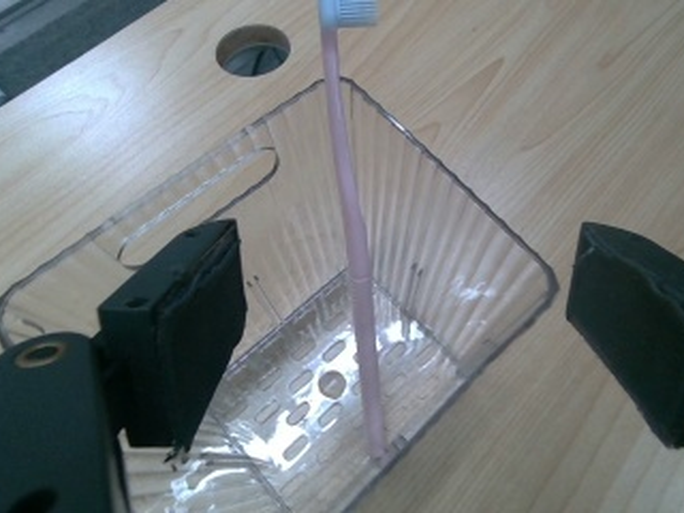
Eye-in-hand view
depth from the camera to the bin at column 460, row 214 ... 13.4 centimeters
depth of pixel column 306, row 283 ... 22.4 centimeters
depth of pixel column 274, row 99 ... 29.1 centimeters
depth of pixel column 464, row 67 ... 29.2 centimeters
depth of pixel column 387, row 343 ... 21.9 centimeters
